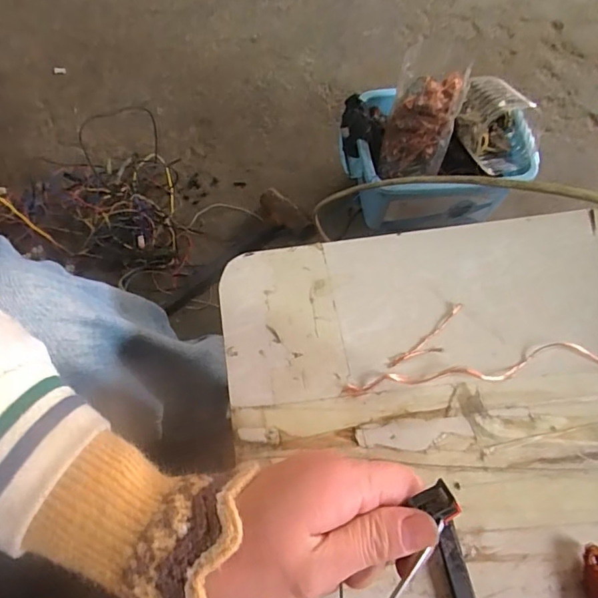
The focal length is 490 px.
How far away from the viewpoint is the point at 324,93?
101.5cm

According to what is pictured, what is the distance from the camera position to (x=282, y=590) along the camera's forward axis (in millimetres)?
190

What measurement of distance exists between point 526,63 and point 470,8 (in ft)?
0.629

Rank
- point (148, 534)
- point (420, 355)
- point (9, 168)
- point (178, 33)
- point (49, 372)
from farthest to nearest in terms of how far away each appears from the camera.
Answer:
point (178, 33) > point (9, 168) > point (420, 355) > point (49, 372) > point (148, 534)

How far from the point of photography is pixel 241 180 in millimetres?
920

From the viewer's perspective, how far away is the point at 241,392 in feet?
1.042

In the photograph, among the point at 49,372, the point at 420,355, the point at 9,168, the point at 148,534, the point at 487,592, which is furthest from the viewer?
the point at 9,168

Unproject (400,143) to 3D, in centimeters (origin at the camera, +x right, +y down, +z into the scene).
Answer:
(14.4, -22.2, 70.6)

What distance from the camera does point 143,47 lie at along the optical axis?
1.049 m

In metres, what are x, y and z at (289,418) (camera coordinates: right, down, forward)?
(-0.006, 0.075, 0.311)

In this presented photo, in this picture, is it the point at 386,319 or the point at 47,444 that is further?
the point at 386,319

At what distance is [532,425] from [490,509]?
5.9 cm

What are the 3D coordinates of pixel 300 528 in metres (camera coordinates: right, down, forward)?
(0.000, 0.091, 0.196)

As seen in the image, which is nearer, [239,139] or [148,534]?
[148,534]

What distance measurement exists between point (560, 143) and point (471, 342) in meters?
0.806

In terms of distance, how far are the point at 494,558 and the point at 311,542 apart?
0.147 m

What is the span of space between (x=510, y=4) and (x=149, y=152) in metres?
0.874

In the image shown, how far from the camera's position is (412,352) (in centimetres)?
32.9

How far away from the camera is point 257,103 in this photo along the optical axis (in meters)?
1.005

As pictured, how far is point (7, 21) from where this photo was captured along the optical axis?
41.07 inches

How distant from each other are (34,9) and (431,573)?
128.7cm

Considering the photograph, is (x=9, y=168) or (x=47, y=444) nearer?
(x=47, y=444)

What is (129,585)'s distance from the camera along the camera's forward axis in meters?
0.189
